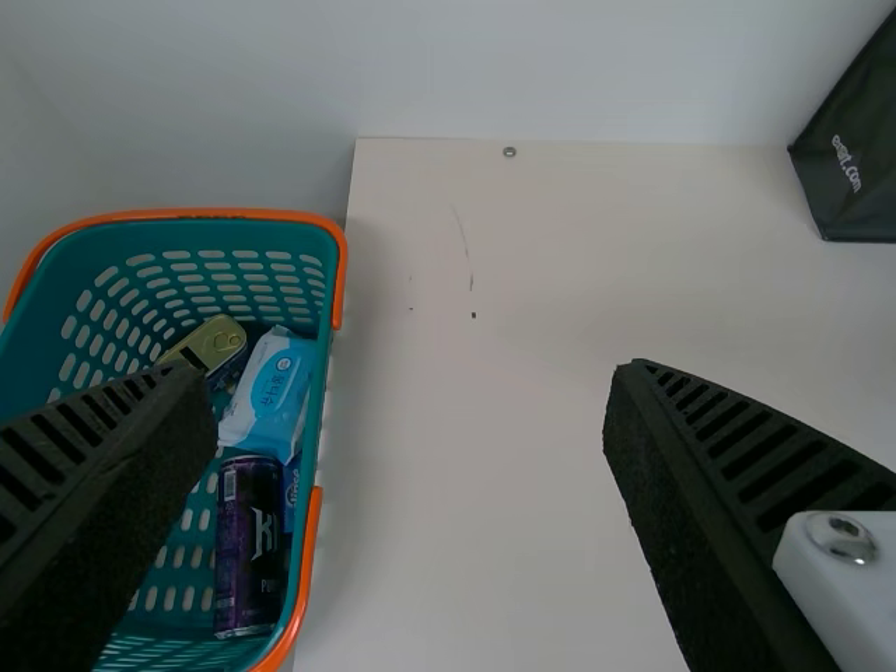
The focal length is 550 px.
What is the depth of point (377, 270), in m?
0.52
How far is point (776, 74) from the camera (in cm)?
52.7
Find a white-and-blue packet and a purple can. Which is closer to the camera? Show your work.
White-and-blue packet: at (272, 399), depth ≈ 55.5 cm
Purple can: at (248, 546), depth ≈ 48.4 cm
Comparison: 48.4 < 55.5
Answer: purple can
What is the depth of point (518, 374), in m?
0.48
